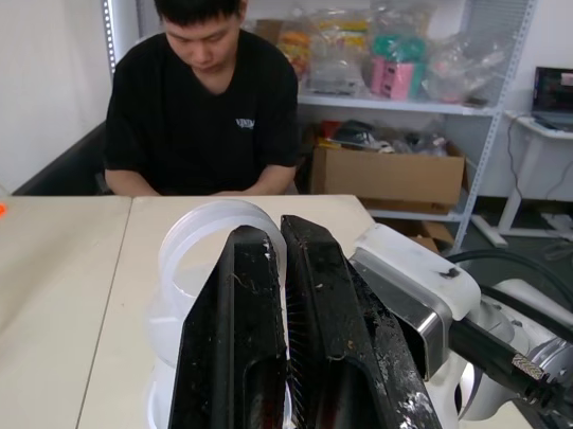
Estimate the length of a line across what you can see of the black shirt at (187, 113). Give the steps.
Real size ≈ 45.0 cm
Endpoints: (108, 115), (295, 111)
Size in the image = √((295 − 108)² + (115 − 111)²) = 187 px
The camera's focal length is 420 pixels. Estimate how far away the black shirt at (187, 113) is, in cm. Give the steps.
Distance from the camera = focal length × real size / size in the image = 420 × 45.0 / 187 = 101.1 cm
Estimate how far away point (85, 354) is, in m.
0.41
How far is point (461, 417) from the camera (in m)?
0.21
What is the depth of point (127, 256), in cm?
56.1
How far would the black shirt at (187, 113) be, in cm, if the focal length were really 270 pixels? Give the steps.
Distance from the camera = focal length × real size / size in the image = 270 × 45.0 / 187 = 65.0 cm
